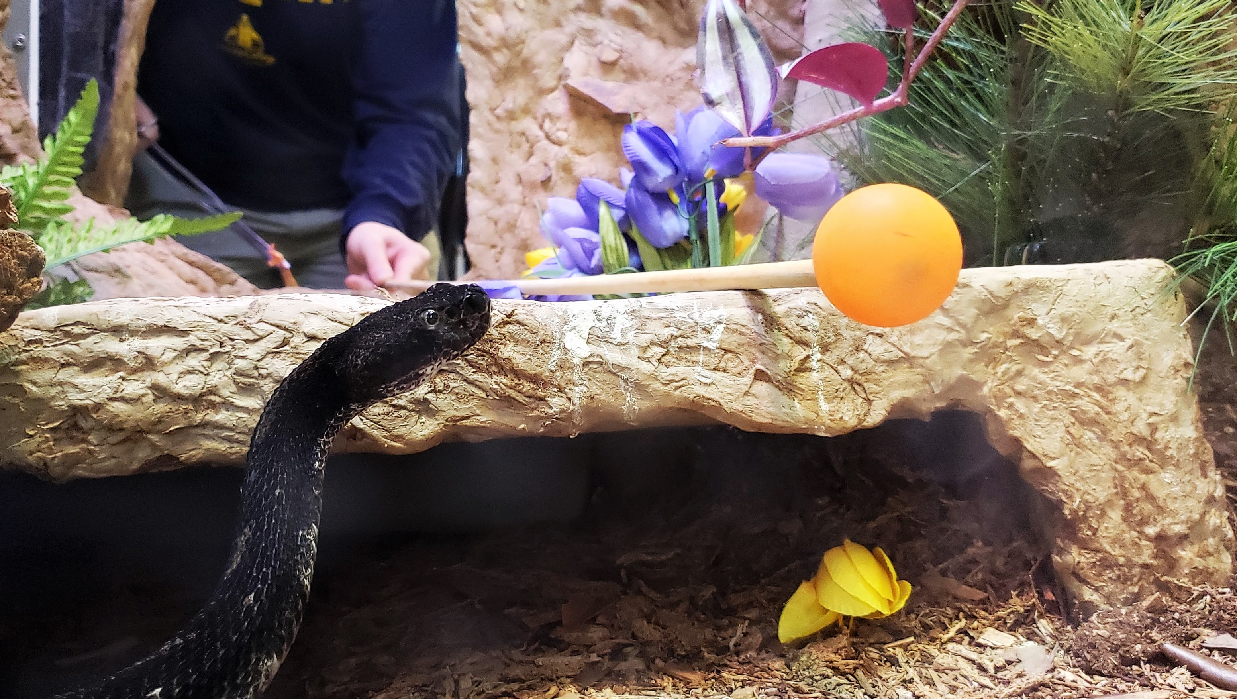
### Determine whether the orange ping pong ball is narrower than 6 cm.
yes

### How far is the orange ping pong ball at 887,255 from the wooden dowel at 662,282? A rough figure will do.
9 cm

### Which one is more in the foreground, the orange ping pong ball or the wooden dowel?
the orange ping pong ball

